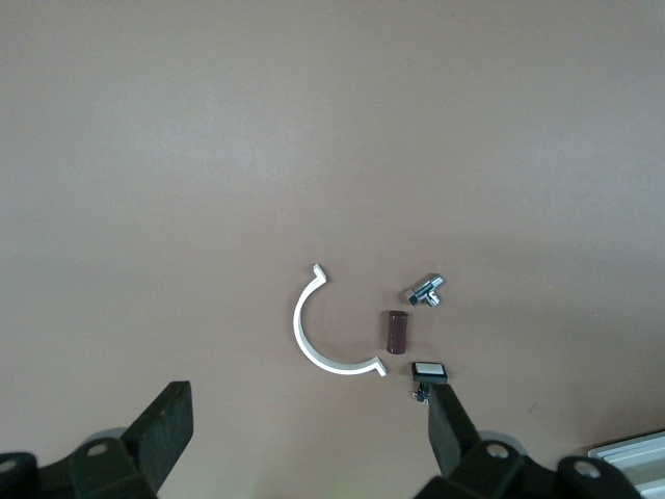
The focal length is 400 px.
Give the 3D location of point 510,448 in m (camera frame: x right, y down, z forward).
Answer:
(0.048, 0.053, 0.110)

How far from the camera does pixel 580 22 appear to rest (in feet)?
1.793

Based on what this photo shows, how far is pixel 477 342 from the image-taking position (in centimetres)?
62.6

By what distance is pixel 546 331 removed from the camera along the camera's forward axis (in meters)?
0.616

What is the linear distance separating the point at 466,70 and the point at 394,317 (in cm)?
36.9

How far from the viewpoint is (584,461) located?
0.100m

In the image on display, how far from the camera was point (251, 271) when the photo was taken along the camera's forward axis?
63.1 centimetres

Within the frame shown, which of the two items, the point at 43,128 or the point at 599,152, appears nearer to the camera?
the point at 599,152

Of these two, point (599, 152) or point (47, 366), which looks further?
point (47, 366)

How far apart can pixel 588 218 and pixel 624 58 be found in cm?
22.2

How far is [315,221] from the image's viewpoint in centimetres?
61.2

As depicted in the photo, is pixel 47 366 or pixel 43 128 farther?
pixel 47 366

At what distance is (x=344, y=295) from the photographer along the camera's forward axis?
0.627 metres

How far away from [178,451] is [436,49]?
589mm

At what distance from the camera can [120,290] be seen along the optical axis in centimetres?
64.9

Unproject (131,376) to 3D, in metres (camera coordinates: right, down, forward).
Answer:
(-0.343, 0.206, 0.672)

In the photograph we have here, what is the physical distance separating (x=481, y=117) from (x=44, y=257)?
0.715m

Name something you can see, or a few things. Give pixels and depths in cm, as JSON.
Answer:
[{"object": "table", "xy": [308, 437], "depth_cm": 66.9}]
